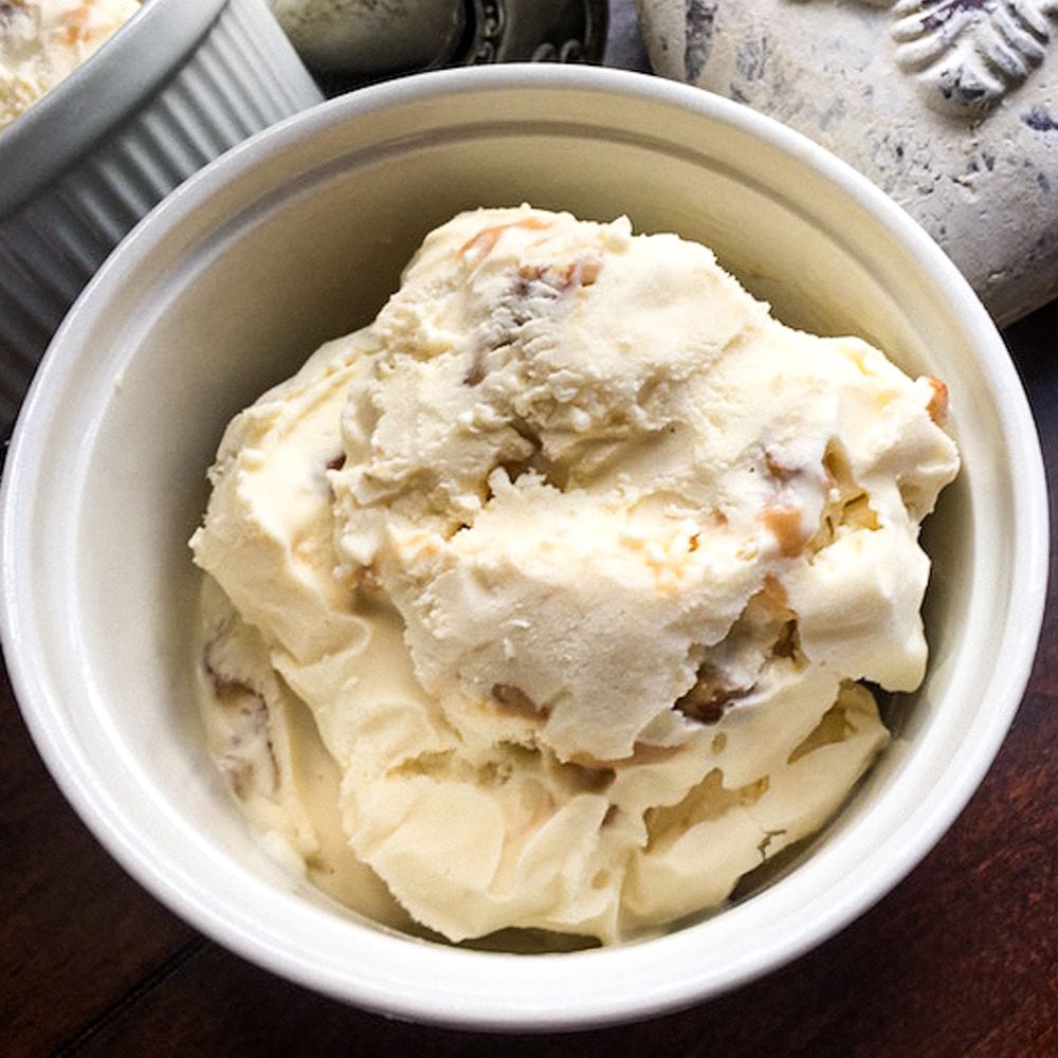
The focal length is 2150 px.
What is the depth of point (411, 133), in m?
0.203
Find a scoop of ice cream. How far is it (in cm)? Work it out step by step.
Pixel: (584, 572)
Endpoints: (526, 207), (632, 932)
Size in the image = √((632 − 526)² + (932 − 207)²) = 733 px
Physical size ≈ 6.4 cm
Distance = focal length × physical size / size in the image = 2150 × 6.4 / 733 = 18.8 cm
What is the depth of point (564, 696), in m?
0.181
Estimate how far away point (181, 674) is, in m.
0.204
